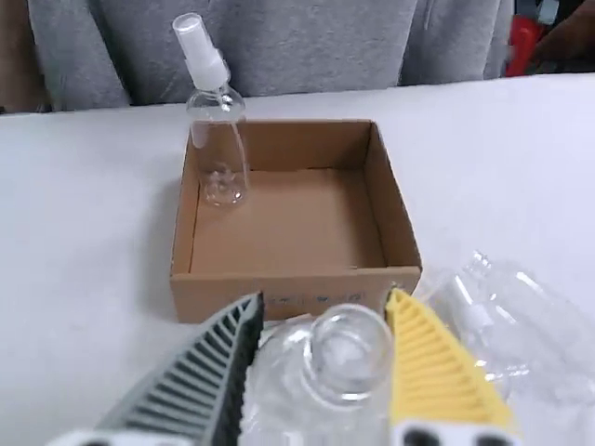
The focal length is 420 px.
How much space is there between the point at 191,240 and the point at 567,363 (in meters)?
0.28

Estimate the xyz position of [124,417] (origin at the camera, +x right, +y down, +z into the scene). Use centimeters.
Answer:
(-3.0, 3.3, 7.3)

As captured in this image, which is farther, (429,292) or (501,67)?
(501,67)

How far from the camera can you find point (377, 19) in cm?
41.3

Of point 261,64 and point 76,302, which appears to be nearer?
point 76,302

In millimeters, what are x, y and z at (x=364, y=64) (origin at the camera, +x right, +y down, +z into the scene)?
(71, -170, 444)

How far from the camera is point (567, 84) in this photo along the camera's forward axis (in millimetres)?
549

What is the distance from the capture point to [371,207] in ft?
1.17

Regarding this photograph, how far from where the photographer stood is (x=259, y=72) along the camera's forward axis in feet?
1.40

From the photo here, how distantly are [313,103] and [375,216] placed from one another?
0.18 metres

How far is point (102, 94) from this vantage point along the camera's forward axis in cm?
41.7

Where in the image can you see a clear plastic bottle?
(347, 359)

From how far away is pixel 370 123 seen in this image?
345 mm

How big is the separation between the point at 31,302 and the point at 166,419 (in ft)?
0.85

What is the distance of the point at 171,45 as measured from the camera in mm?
398

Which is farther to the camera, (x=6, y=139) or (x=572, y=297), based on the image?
(x=6, y=139)

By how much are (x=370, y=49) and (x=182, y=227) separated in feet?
0.92

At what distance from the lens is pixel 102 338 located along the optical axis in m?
0.27
